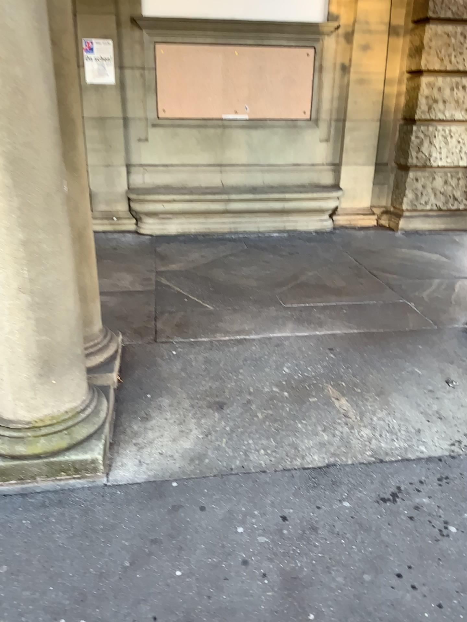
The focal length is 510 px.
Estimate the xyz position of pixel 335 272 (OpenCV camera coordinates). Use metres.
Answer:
(0.96, -0.30, 4.79)

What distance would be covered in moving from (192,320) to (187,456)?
1.46 meters

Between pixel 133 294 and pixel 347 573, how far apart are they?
9.50 ft

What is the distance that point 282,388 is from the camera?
2859 mm

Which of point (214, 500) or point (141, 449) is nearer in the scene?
point (214, 500)

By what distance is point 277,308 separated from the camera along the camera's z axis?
3.89 metres

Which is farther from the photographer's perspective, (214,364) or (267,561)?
(214,364)

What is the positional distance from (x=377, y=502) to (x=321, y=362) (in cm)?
116

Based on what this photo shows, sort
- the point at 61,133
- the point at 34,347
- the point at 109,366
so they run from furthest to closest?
the point at 109,366, the point at 34,347, the point at 61,133

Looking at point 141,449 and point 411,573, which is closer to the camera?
point 411,573

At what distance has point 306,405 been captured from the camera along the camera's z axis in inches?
107

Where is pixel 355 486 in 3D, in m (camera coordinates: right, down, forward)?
(0.52, 0.76, 2.16)

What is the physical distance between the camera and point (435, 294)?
13.7 ft

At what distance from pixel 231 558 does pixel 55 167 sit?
1536 millimetres

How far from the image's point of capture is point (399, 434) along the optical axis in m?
2.49

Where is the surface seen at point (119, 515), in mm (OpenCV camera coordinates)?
(-441, 822, 2004)

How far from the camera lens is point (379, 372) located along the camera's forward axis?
304 centimetres

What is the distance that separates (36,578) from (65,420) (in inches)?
24.7

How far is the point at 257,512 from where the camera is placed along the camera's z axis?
203cm

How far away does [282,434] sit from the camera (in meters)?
2.49

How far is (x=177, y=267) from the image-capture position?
4.92 m

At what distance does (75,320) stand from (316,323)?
77.8 inches

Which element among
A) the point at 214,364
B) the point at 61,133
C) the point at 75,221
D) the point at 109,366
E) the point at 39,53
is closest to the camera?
the point at 39,53
